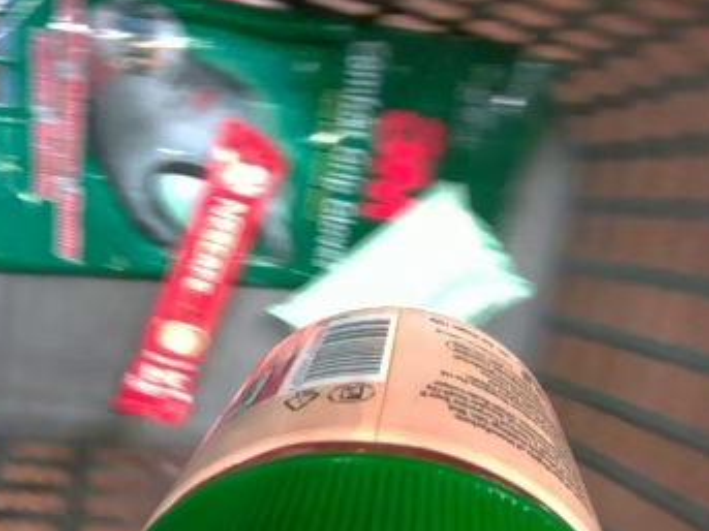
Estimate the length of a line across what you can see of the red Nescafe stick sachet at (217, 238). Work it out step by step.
True size ≈ 15.2 cm
Edge pixels: (147, 418), (259, 133)
Size in the image = √((259 − 147)² + (418 − 133)²) = 306 px
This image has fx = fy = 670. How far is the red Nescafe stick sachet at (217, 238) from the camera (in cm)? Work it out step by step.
Distance = focal length × true size ÷ size in the image = 670 × 15.2 ÷ 306 = 33.3 cm
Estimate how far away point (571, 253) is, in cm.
38.8
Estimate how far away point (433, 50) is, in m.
0.323
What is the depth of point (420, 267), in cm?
34.8
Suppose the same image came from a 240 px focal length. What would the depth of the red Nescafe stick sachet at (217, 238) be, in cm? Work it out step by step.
Distance = focal length × true size ÷ size in the image = 240 × 15.2 ÷ 306 = 11.9 cm
